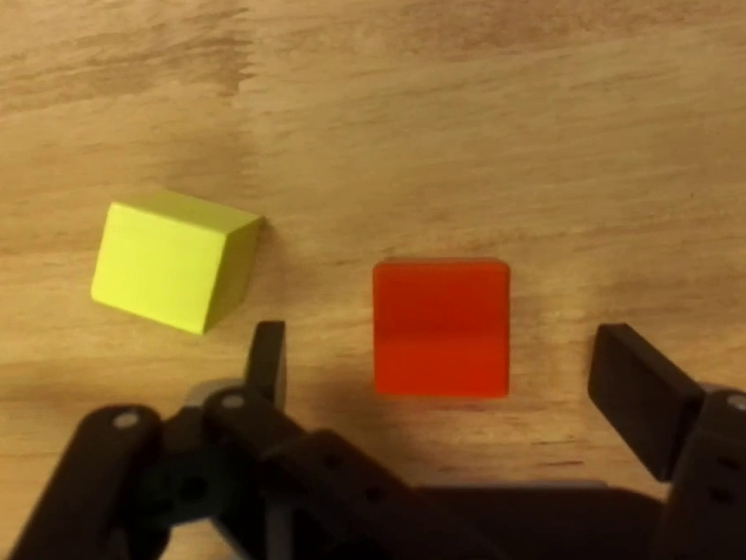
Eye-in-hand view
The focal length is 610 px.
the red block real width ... 3.2 centimeters
